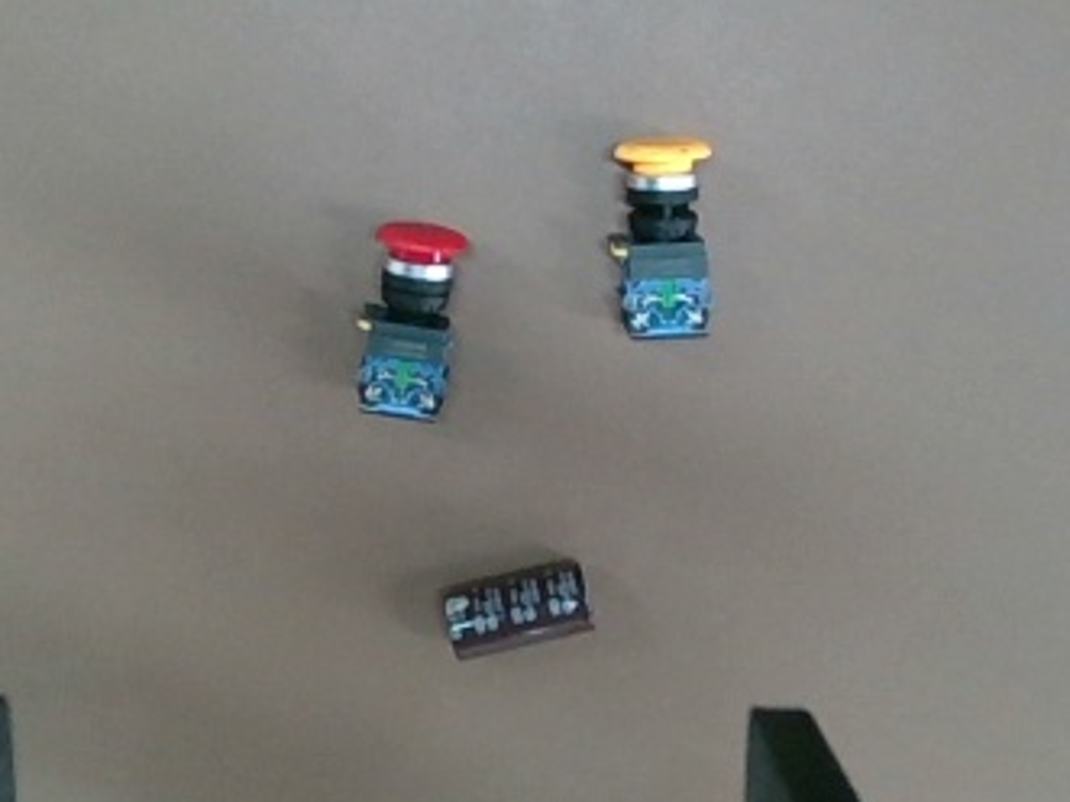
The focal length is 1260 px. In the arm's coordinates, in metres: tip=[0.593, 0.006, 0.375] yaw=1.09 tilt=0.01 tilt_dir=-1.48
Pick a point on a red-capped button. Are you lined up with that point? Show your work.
Red-capped button: pixel (412, 244)
Going straight down, the gripper lands at: (448, 321)
Error right in the picture: about -0.014 m
Error up in the picture: about 0.033 m
Picture right, in the arm's axes = (cos(yaw), sin(yaw)) = (cos(1.09), sin(1.09)) = (0.462, 0.887)
Picture up, in the arm's axes = (-sin(yaw), cos(yaw)) = (-0.887, 0.462)
Move = error right * picture right + error up * picture up = -0.014 * (0.462, 0.887) + 0.033 * (-0.887, 0.462) = (-0.036, 0.003) m
Target = tip + move = (0.593, 0.006) + (-0.036, 0.003) = (0.557, 0.009) m
Distance to move = sqrt((-0.036)^2 + 0.003^2) = 0.036 m
Lined up (within 0.02 m)? 0.036 >= 0.02, so no
